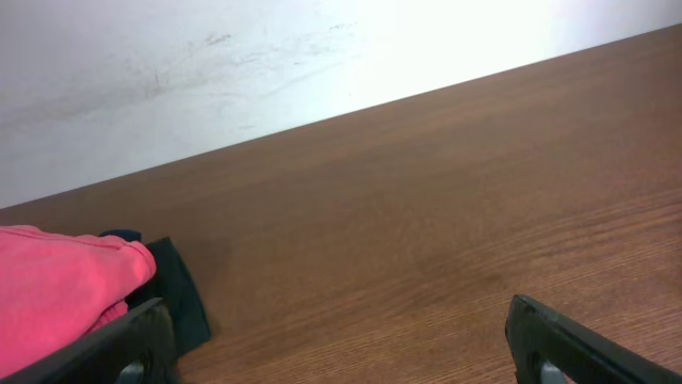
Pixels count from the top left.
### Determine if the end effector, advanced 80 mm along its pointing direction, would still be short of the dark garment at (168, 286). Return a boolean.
True

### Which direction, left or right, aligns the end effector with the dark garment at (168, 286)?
Left.

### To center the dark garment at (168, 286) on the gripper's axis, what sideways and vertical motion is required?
Left: 168 mm; down: 157 mm.

